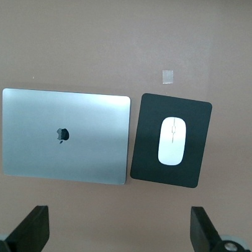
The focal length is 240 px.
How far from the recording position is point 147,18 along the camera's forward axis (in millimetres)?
529

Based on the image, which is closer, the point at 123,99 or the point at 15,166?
the point at 123,99

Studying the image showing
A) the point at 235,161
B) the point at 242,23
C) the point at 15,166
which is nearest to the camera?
the point at 242,23

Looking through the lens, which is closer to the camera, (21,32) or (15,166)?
(21,32)

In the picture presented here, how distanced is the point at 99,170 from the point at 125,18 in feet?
1.163

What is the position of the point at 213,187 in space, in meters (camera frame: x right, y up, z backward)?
(0.209, -0.146, -0.568)

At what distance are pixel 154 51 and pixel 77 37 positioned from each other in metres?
0.177

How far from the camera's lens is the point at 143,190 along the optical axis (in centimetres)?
58.4

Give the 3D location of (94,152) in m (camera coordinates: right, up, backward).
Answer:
(-0.073, -0.063, -0.570)

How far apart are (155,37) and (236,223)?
1.580ft

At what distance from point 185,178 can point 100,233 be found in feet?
0.840

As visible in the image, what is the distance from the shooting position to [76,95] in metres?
0.555

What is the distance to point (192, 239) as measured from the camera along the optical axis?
0.482 feet

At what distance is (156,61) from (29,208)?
1.568ft

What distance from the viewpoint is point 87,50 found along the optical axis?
0.550m

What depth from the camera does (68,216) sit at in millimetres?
611

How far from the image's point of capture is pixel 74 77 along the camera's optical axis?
0.562 metres

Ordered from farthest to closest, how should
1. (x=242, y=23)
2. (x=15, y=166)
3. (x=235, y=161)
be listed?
(x=15, y=166) → (x=235, y=161) → (x=242, y=23)

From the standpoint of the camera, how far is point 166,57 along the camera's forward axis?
536 mm

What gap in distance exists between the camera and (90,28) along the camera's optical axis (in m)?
0.543

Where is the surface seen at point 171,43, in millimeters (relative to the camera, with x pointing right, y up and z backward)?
(103, 184, -531)

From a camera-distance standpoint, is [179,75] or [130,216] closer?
[179,75]

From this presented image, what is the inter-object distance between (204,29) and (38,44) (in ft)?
1.241
